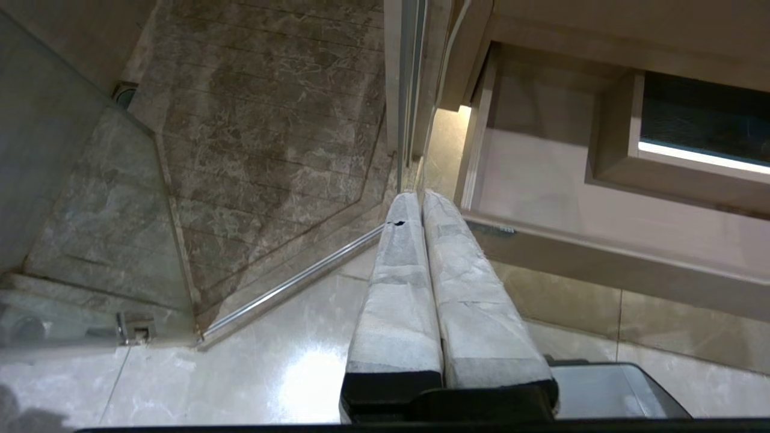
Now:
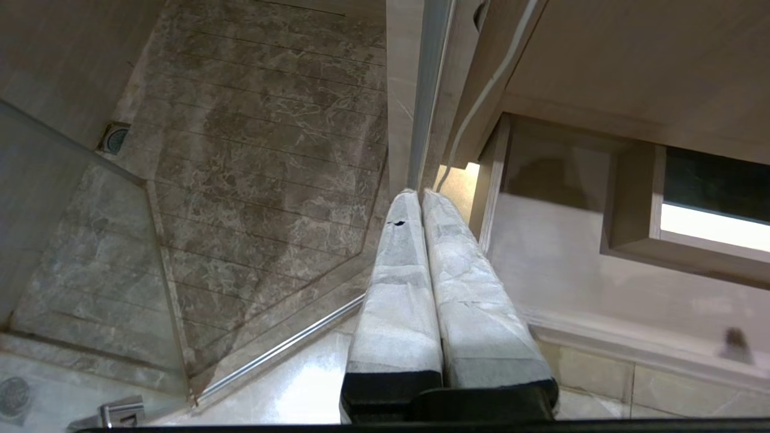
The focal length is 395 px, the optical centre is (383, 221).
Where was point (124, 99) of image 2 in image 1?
[133, 60]
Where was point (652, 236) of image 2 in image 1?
[630, 154]
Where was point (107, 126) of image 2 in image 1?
[116, 86]
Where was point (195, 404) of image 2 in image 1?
[201, 338]
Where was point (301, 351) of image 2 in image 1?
[302, 291]
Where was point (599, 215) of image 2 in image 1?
[584, 148]
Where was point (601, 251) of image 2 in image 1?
[586, 181]
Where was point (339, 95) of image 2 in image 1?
[339, 56]
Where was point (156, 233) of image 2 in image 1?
[164, 182]
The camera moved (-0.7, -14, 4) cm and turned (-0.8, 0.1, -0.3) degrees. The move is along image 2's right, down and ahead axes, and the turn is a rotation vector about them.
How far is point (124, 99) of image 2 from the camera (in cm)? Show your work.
Match in image 1: (133, 60)
Lens distortion: small
With the camera's turn undone = (133, 60) rotated by (0.8, -0.1, 0.3) degrees = (131, 52)
Disparity in y = 52 - 99 = -47 px
Pixels from centre = 52 - 221 = -169 px
Depth = (focal length * move down - pixels from centre * move ahead) / disparity = (395 * (-14) - (-169) * 4) / (-47) = (-5530 - (-676)) / (-47) = -4854 / (-47) = 103.3 cm
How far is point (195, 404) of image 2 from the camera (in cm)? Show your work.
Match in image 1: (201, 338)
Lens distortion: small
With the camera's turn undone = (201, 338) rotated by (0.8, -0.1, 0.3) degrees = (200, 331)
Disparity in y = 331 - 404 = -73 px
Pixels from centre = 331 - 221 = 110 px
Depth = (focal length * move down - pixels from centre * move ahead) / disparity = (395 * (-14) - 110 * 4) / (-73) = (-5530 - 440) / (-73) = -5970 / (-73) = 81.8 cm
